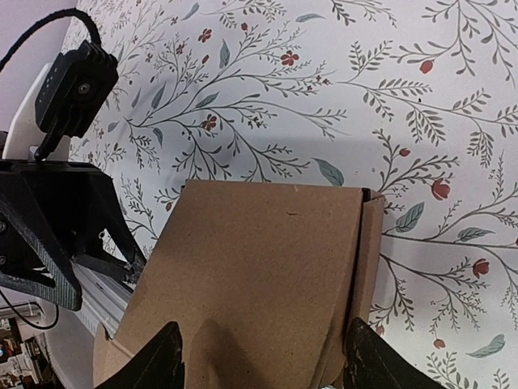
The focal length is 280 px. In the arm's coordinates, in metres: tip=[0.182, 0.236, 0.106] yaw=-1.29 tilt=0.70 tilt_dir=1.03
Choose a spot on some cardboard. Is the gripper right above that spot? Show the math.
Cardboard: pixel (261, 269)
Spot straight below the gripper: (266, 332)
Gap right in the image ≈ -0.009 m
Gap up in the image ≈ 0.022 m
Image right, in the arm's axes = (cos(yaw), sin(yaw)) = (cos(-1.29), sin(-1.29)) = (0.277, -0.961)
Image up, in the arm's axes = (-sin(yaw), cos(yaw)) = (0.961, 0.277)
Move = gap right × image right + gap up × image up = -0.009 × (0.277, -0.961) + 0.022 × (0.961, 0.277) = (0.019, 0.015) m
Target = tip + move = (0.182, 0.236) + (0.019, 0.015) = (0.201, 0.251) m
Distance to move = √(0.019² + 0.015²) = 0.024 m
Lined up (within 0.02 m)? 0.024 ≥ 0.02, so no
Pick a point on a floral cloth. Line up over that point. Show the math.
Floral cloth: pixel (387, 96)
Spot straight below the gripper: (266, 332)
Gap right in the image ≈ 0.042 m
Gap up in the image ≈ 0.118 m
Image right, in the arm's axes = (cos(yaw), sin(yaw)) = (cos(-1.29), sin(-1.29)) = (0.277, -0.961)
Image up, in the arm's axes = (-sin(yaw), cos(yaw)) = (0.961, 0.277)
Move = gap right × image right + gap up × image up = 0.042 × (0.277, -0.961) + 0.118 × (0.961, 0.277) = (0.125, -0.008) m
Target = tip + move = (0.182, 0.236) + (0.125, -0.008) = (0.307, 0.228) m
Distance to move = √(0.125² + (-0.008)²) = 0.125 m
Lined up already (within 0.02 m)? 0.125 ≥ 0.02, so no
